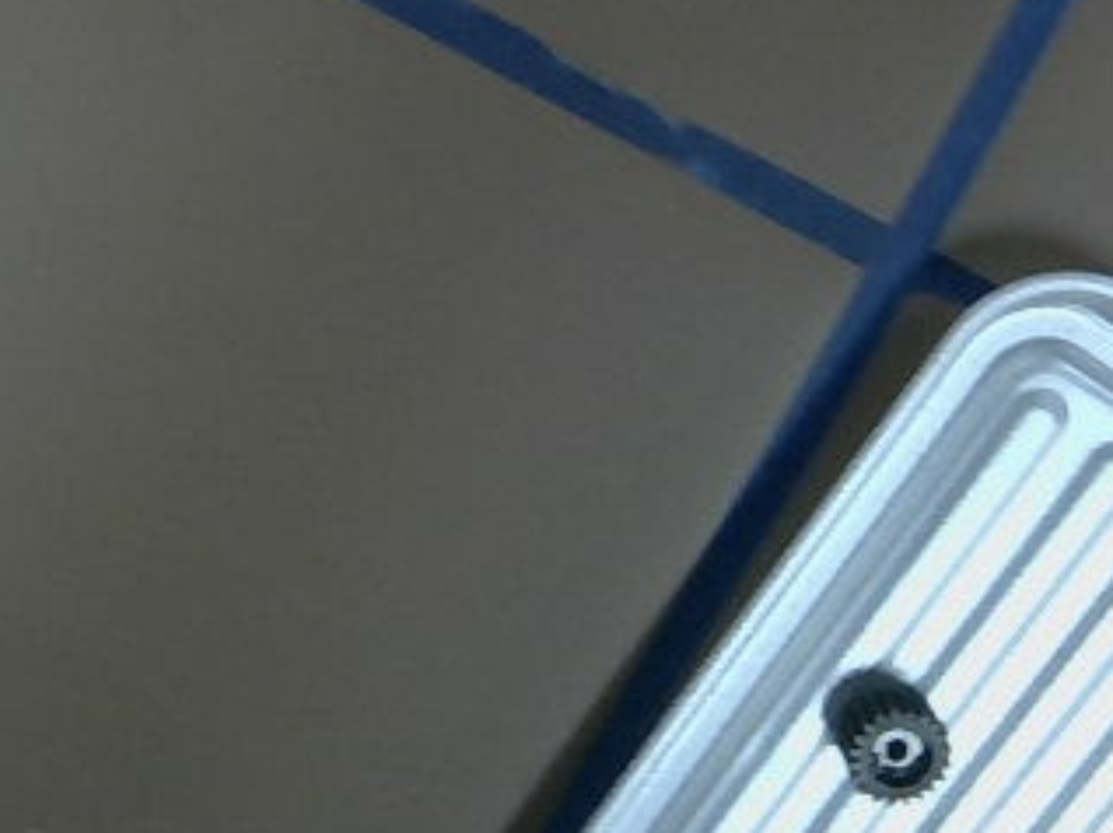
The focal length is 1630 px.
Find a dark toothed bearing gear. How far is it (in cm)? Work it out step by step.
Location: (890, 740)
Edges: (846, 751), (932, 713)
Size in the image = √((932 - 846)² + (751 - 713)²) = 94 px
True size ≈ 2.0 cm
Distance = focal length × true size / size in the image = 1630 × 2.0 / 94 = 34.7 cm
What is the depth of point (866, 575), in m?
0.33
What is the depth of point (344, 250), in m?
0.33
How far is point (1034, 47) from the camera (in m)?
0.33
